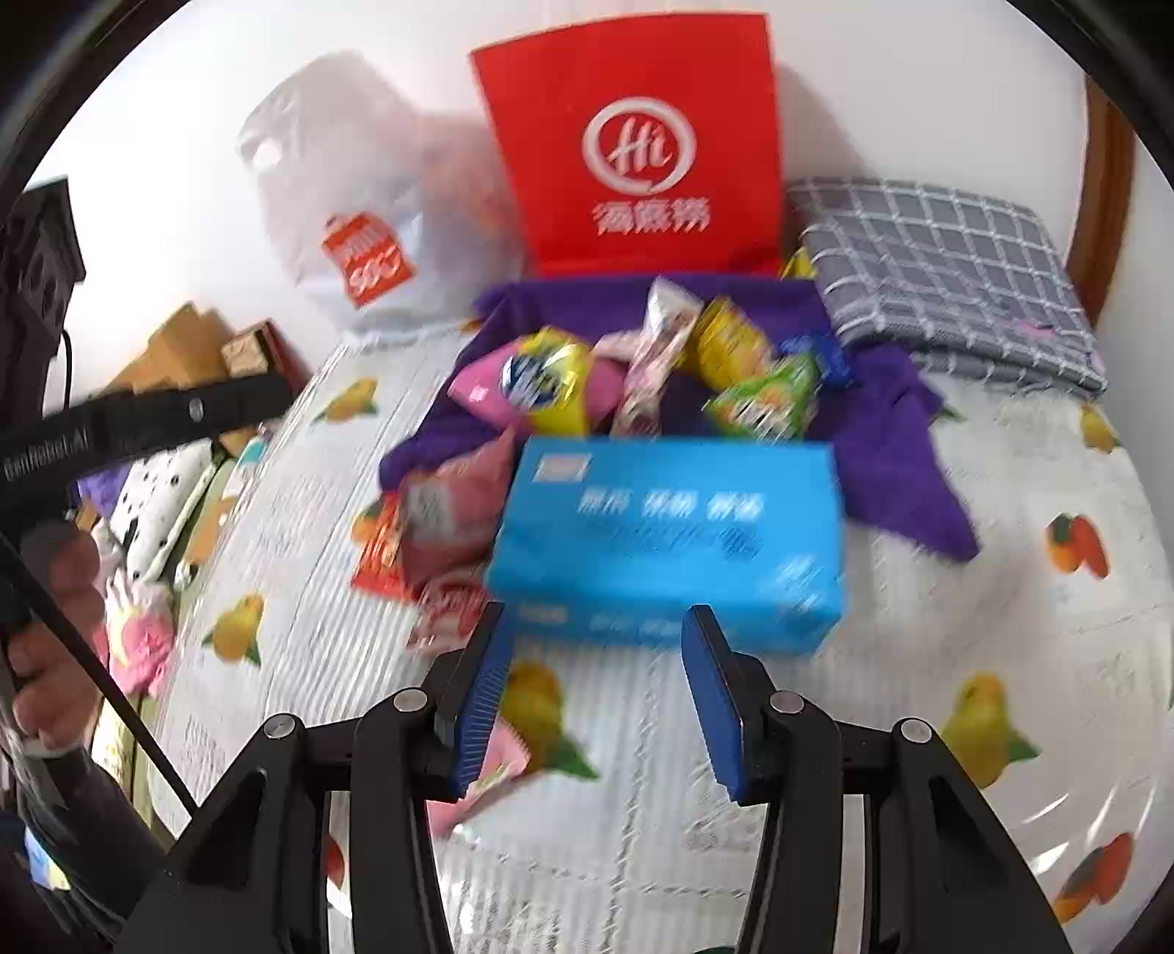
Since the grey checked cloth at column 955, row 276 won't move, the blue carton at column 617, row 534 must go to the right in the image to meet it.
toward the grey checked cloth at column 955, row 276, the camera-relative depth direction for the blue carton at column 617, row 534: farther
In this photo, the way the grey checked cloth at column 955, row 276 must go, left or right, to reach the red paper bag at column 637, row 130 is left.
